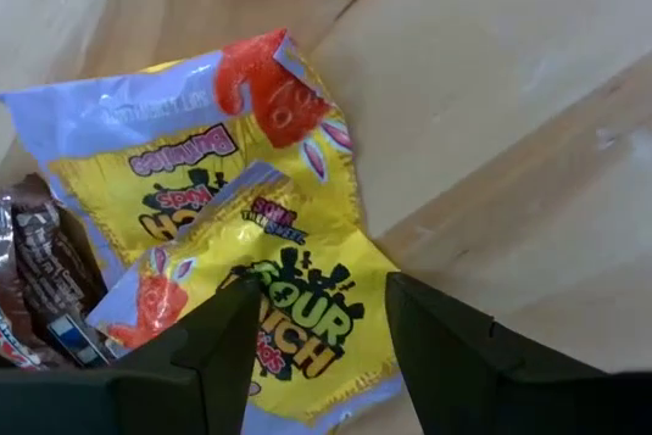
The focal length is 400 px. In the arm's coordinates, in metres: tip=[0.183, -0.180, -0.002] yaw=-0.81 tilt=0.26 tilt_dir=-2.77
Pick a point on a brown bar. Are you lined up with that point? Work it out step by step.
Brown bar: pixel (10, 283)
Spot straight below the gripper: (323, 287)
Error right in the picture ~ -0.087 m
Error up in the picture ~ 0.001 m
Picture right, in the arm's axes = (cos(yaw), sin(yaw)) = (cos(-0.81), sin(-0.81)) = (0.689, -0.724)
Picture up, in the arm's axes = (-sin(yaw), cos(yaw)) = (0.724, 0.689)
Move = error right * picture right + error up * picture up = -0.087 * (0.689, -0.724) + 0.001 * (0.724, 0.689) = (-0.059, 0.064) m
Goal = tip + move = (0.183, -0.180) + (-0.059, 0.064) = (0.124, -0.116) m
Length of the move = sqrt((-0.059)**2 + 0.064**2) = 0.087 m
Lined up (within 0.02 m)? 0.087 >= 0.02, so no
